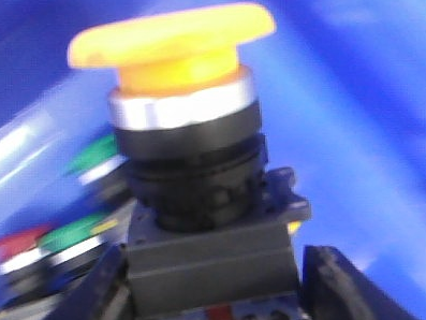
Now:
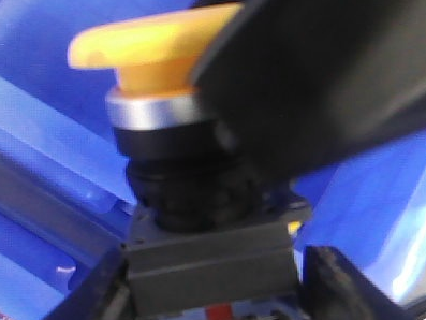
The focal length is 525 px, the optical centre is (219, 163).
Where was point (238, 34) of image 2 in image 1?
moved
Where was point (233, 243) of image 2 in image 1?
moved
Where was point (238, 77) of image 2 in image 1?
moved
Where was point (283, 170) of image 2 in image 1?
moved
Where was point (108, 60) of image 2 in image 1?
moved
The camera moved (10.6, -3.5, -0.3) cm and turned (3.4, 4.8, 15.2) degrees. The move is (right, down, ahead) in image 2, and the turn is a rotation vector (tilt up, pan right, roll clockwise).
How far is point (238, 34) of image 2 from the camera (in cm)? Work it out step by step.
In image 1: it moved, so can't triangulate
Depth ≈ 7.3 cm
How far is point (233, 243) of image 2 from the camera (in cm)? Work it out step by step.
In image 1: it moved, so can't triangulate
Depth ≈ 10.7 cm
